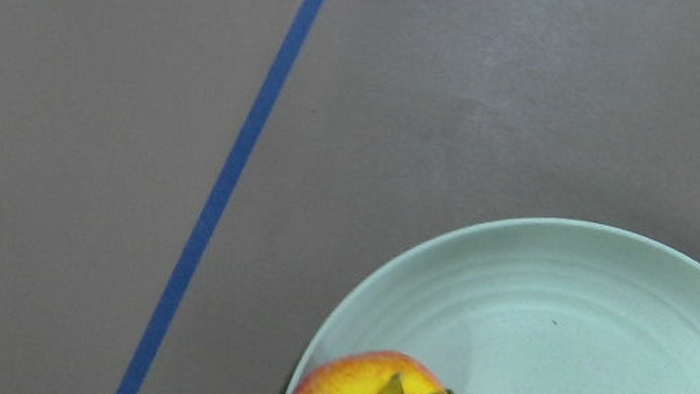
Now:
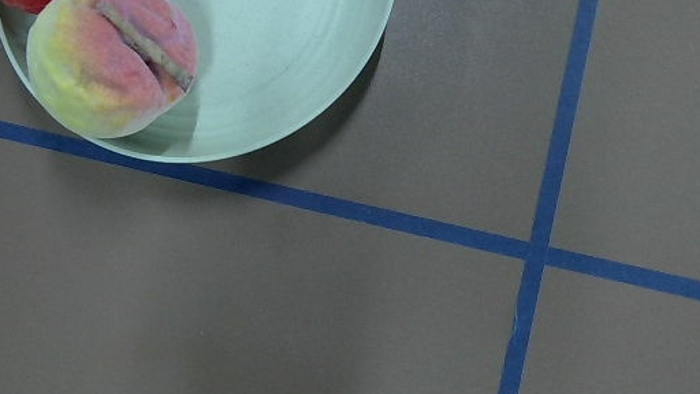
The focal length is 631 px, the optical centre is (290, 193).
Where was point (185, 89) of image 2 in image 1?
out of view
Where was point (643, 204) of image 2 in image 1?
out of view
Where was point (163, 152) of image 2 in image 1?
out of view
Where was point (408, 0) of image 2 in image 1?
out of view
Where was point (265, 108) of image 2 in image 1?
out of view
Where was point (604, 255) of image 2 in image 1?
out of view
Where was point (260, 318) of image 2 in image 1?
out of view
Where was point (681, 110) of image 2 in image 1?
out of view
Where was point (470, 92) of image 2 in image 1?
out of view
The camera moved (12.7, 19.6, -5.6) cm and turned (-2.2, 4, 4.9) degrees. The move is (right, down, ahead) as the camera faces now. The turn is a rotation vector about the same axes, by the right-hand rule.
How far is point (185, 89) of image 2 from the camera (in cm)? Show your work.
Match in image 1: out of view, so can't triangulate
Estimated depth ≈ 33.0 cm
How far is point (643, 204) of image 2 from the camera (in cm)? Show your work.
Match in image 1: out of view, so can't triangulate
Estimated depth ≈ 34.6 cm
